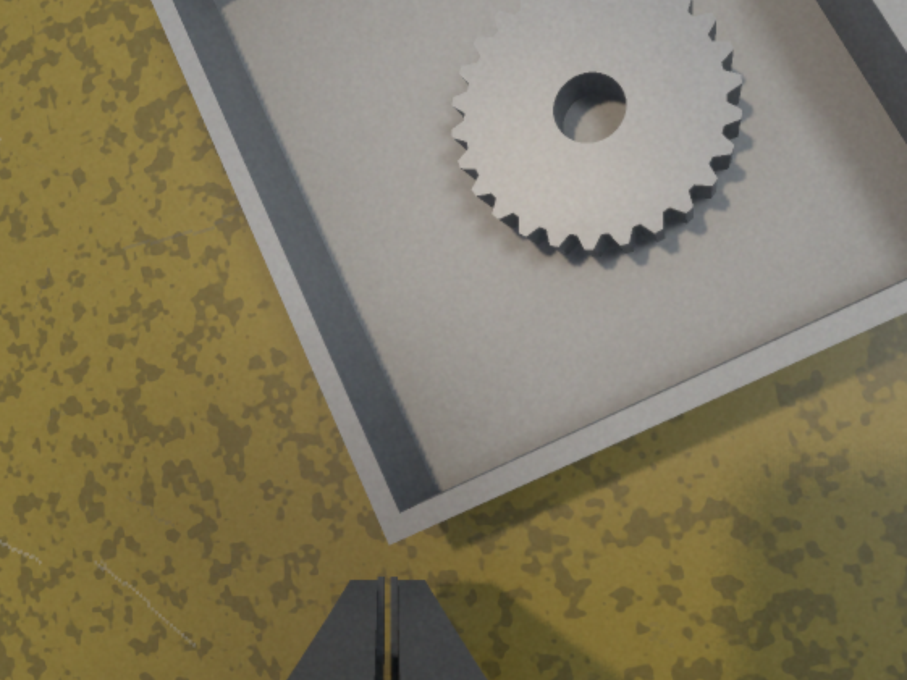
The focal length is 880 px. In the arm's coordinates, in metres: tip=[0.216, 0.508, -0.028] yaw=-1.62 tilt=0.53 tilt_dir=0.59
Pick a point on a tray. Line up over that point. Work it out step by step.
Tray: at (455, 291)
Going straight down, the gripper lands at: (436, 557)
Gap right in the image ≈ 0.004 m
Gap up in the image ≈ 0.042 m
Image right, in the arm's axes = (cos(yaw), sin(yaw)) = (cos(-1.62), sin(-1.62)) = (-0.049, -0.999)
Image up, in the arm's axes = (-sin(yaw), cos(yaw)) = (0.999, -0.049)
Move = gap right · image right + gap up · image up = 0.004 · (-0.049, -0.999) + 0.042 · (0.999, -0.049) = (0.042, -0.006) m
Target = tip + move = (0.216, 0.508) + (0.042, -0.006) = (0.258, 0.502) m
Distance to move = √(0.042² + (-0.006)²) = 0.042 m
Already lined up (within 0.02 m)? 0.042 ≥ 0.02, so no
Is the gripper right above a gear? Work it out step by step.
Gear: at (574, 65)
Going straight down, the gripper lands at: (436, 557)
Gap right in the image ≈ 0.024 m
Gap up in the image ≈ 0.073 m
Image right, in the arm's axes = (cos(yaw), sin(yaw)) = (cos(-1.62), sin(-1.62)) = (-0.049, -0.999)
Image up, in the arm's axes = (-sin(yaw), cos(yaw)) = (0.999, -0.049)
Move = gap right · image right + gap up · image up = 0.024 · (-0.049, -0.999) + 0.073 · (0.999, -0.049) = (0.072, -0.028) m
Target = tip + move = (0.216, 0.508) + (0.072, -0.028) = (0.288, 0.480) m
Distance to move = √(0.072² + (-0.028)²) = 0.077 m
Lined up (within 0.02 m)? 0.077 ≥ 0.02, so no
